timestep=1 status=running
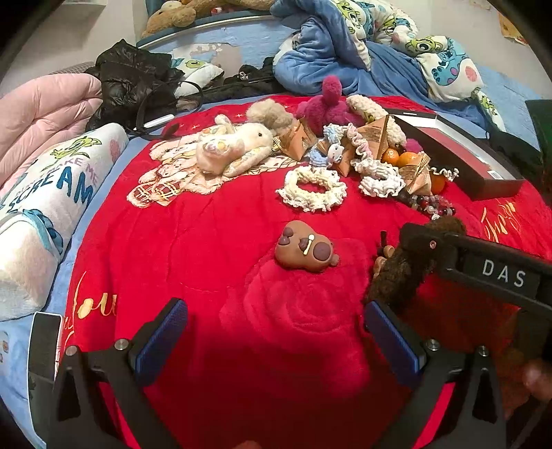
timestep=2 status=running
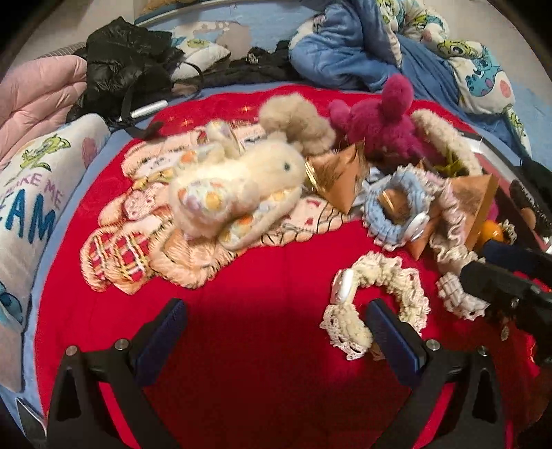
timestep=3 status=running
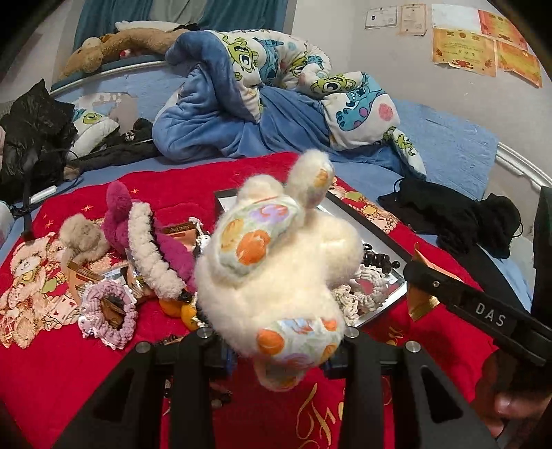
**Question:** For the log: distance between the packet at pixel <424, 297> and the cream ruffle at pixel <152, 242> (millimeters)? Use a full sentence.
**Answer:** As the crow flies, the packet at pixel <424, 297> to the cream ruffle at pixel <152, 242> is 268 mm.

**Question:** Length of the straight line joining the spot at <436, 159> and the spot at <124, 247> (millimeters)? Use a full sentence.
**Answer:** Measured in 3D, the distance from the spot at <436, 159> to the spot at <124, 247> is 1171 mm.

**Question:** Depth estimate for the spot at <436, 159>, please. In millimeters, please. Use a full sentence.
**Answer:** The spot at <436, 159> is at a depth of 751 mm.

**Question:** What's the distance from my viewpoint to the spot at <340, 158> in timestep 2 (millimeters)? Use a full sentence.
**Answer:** Measured from the camera, the spot at <340, 158> in timestep 2 is 156 mm away.

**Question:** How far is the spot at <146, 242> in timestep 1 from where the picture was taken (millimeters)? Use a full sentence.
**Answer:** The camera sees the spot at <146, 242> in timestep 1 at a depth of 180 mm.

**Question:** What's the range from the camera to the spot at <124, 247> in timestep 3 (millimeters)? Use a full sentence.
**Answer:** The estimated depth of the spot at <124, 247> in timestep 3 from the camera is 228 mm.

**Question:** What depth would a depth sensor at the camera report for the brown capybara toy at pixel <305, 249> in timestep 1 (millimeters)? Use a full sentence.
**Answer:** The brown capybara toy at pixel <305, 249> in timestep 1 has a depth from the camera of 148 mm.

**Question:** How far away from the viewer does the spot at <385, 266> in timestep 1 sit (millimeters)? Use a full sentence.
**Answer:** Relative to the camera, the spot at <385, 266> in timestep 1 sits at a depth of 129 mm.

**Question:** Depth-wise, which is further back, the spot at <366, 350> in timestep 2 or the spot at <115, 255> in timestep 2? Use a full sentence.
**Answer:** Of the spot at <366, 350> in timestep 2 and the spot at <115, 255> in timestep 2, the one with the larger depth is the spot at <115, 255> in timestep 2.

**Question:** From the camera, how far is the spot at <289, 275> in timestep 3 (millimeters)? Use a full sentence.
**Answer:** The camera is separated from the spot at <289, 275> in timestep 3 by 68 mm.

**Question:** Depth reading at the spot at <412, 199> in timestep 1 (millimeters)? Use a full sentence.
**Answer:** The spot at <412, 199> in timestep 1 has a depth from the camera of 197 mm.

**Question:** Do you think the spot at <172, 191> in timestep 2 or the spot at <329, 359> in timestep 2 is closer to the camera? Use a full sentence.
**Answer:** Between the spot at <329, 359> in timestep 2 and the spot at <172, 191> in timestep 2, the nearer to the camera turns out to be the spot at <329, 359> in timestep 2.

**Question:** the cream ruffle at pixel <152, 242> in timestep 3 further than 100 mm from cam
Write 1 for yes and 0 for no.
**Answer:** 1

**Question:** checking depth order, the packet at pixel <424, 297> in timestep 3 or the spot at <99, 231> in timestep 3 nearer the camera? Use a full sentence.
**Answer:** Comparing the packet at pixel <424, 297> in timestep 3 with the spot at <99, 231> in timestep 3, the nearer to the camera is the packet at pixel <424, 297> in timestep 3.

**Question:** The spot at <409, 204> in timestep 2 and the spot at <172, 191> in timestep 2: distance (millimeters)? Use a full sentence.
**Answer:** The actual distance between the spot at <409, 204> in timestep 2 and the spot at <172, 191> in timestep 2 is close to 162 mm.

